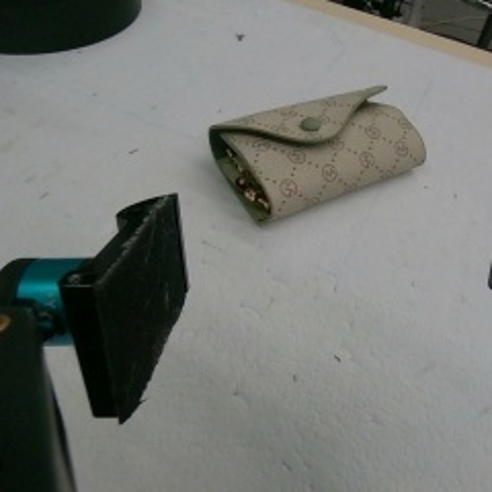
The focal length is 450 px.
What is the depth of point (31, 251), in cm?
19.6
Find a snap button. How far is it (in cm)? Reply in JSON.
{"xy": [310, 124], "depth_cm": 22.2}
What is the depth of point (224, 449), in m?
0.154
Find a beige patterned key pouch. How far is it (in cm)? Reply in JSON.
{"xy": [298, 152], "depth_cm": 21.8}
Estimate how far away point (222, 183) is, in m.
0.236
